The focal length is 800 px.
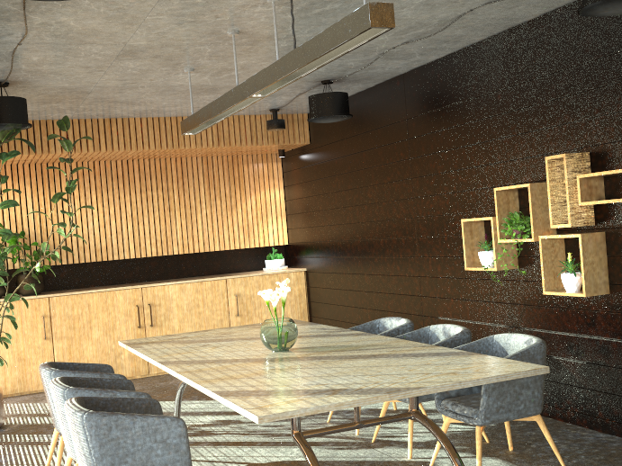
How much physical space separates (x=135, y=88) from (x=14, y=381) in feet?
14.3

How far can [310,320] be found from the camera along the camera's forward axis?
39.0ft

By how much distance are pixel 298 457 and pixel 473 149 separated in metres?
3.43

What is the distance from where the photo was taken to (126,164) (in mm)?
11463

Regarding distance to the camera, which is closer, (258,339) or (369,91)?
(258,339)

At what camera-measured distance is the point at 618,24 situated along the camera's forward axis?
6090 mm

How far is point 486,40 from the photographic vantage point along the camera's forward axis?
24.8 ft

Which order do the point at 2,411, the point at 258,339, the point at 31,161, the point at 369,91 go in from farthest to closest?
1. the point at 31,161
2. the point at 369,91
3. the point at 2,411
4. the point at 258,339

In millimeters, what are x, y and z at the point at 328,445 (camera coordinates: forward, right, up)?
(6757, 144, -1806)

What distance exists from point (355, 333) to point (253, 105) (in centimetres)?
442

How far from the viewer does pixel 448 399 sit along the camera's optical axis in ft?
19.3

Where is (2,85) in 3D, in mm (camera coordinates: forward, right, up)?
(7606, -2975, 1418)

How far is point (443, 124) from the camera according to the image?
327 inches

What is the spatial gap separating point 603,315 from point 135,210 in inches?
279

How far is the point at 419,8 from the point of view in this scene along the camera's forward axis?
6303mm

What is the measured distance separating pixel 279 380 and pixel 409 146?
4640 millimetres

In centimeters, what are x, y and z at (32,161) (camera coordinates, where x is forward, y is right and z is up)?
(1060, -373, 96)

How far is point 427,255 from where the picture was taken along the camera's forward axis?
8.79 metres

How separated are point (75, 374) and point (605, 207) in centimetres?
433

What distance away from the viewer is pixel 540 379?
5.63 m

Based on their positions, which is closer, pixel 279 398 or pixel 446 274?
pixel 279 398

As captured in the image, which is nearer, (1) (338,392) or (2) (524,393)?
(1) (338,392)

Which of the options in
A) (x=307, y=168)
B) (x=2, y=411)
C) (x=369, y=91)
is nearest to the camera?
(x=2, y=411)
